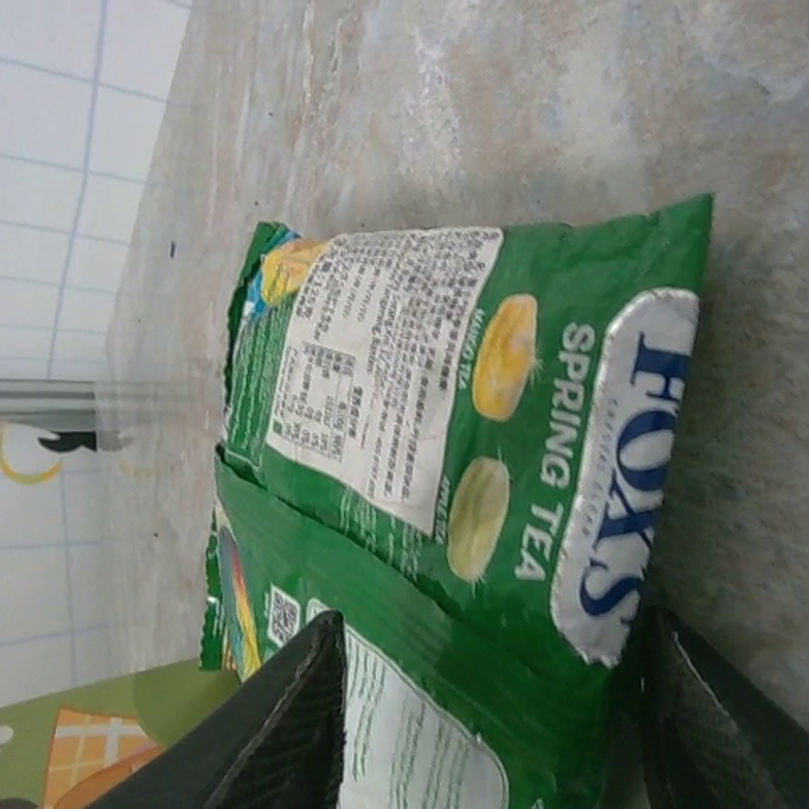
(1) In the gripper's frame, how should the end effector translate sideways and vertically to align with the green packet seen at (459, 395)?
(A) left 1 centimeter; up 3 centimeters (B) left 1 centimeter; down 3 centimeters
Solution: A
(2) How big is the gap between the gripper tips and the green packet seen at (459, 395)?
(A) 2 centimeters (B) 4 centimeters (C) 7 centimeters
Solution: B
